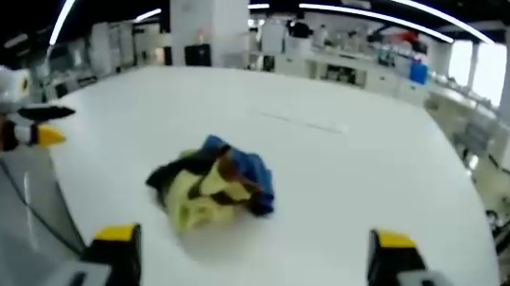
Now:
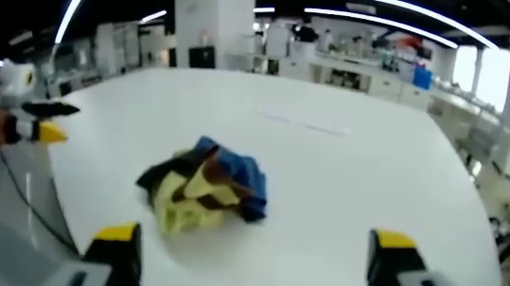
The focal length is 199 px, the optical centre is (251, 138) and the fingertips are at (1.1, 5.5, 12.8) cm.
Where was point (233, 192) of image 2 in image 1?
[244, 188]
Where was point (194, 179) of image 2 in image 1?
[209, 176]
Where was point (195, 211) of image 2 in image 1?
[208, 208]
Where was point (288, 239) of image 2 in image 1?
[295, 232]
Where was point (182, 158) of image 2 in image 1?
[192, 157]
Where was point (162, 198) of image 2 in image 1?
[175, 196]
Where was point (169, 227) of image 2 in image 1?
[183, 224]
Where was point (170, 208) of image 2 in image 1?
[185, 205]
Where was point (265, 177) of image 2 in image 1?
[271, 174]
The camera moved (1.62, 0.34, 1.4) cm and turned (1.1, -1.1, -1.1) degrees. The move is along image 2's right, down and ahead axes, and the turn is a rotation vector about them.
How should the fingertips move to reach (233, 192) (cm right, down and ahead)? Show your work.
In image 1: (244, 188)
Lens distortion: small
With the camera's turn undone = (244, 188) rotated by (-1.1, 1.1, 1.1) degrees = (247, 192)
Shift in x = 247 - 233 = 14 px
Pixels from centre = 247 - 251 = -4 px
Depth = (focal length · move right - pixels from centre · move ahead) / shift = (199 · 1.62 - (-4) · 1.4) / 14 = (322.38 - (-5.6)) / 14 = 327.98 / 14 = 23.4 cm
Right of the camera ≈ -2.2 cm
Down from the camera ≈ 6.6 cm
From the fingertips = (right, down, depth) - fingertips = (-2.2, 6.6, 23.4) - (1.1, 5.5, 12.8) = (-3.3, 1.1, 10.6) cm
Between the fingers? no
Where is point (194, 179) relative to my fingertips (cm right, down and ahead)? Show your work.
In image 1: (209, 176)
Lens distortion: too large to triangulate
Depth by eye ≈ 20.5 cm
Right of the camera ≈ -6.1 cm
Down from the camera ≈ 4.5 cm
From the fingertips = (right, down, depth) - fingertips = (-6.1, 4.5, 20.5) - (1.1, 5.5, 12.8) = (-7.2, -1.0, 7.7) cm
Between the fingers? no
